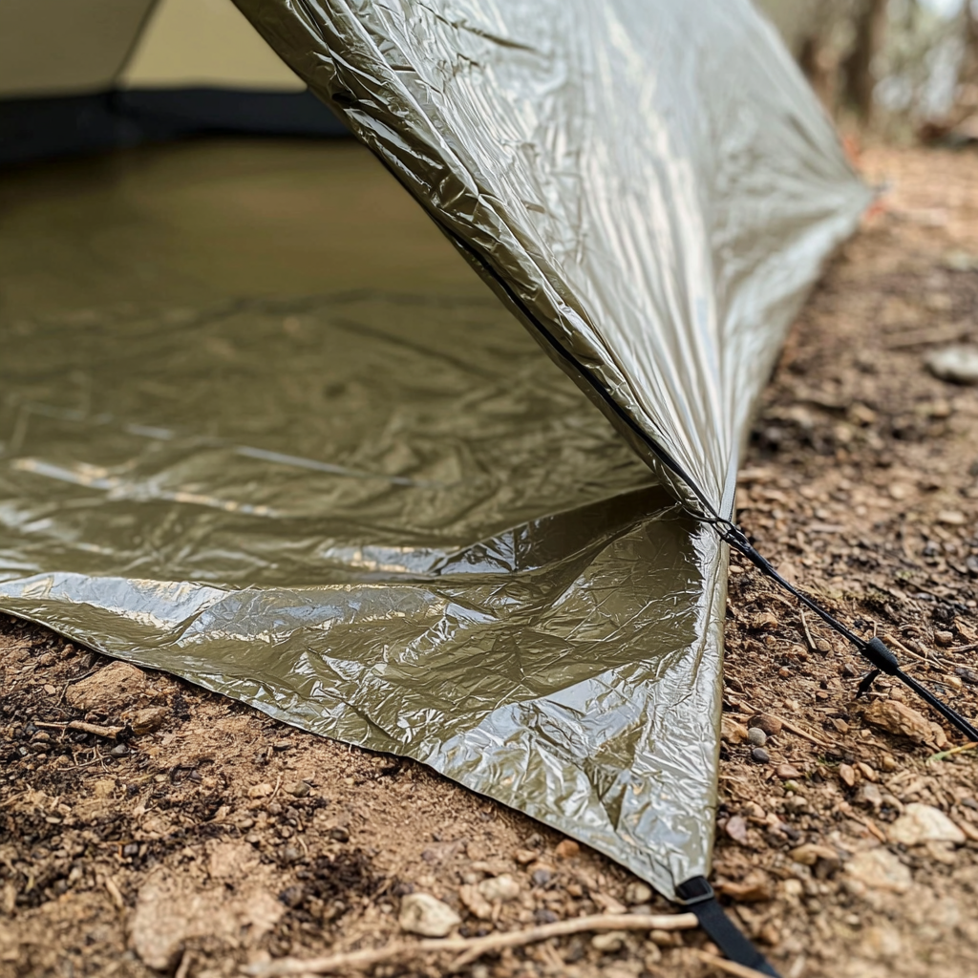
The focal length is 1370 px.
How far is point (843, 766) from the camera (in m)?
0.784
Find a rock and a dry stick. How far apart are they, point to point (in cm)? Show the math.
Rock: pixel (196, 918), depth: about 71.6 cm
Dry stick: pixel (84, 728), depth: about 83.0 cm
Gap across the image: about 12.2 cm
Depth gap = 83.0 - 71.6 = 11.4 cm
Total distance = sqrt(gap across the image^2 + depth gap^2) = sqrt(12.2^2 + 11.4^2) = 16.7 cm
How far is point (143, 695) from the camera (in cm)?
85.3
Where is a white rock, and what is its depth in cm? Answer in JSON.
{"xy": [924, 826], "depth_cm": 74.6}
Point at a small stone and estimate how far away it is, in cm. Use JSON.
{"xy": [108, 689], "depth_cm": 85.8}
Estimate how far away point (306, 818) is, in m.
0.770
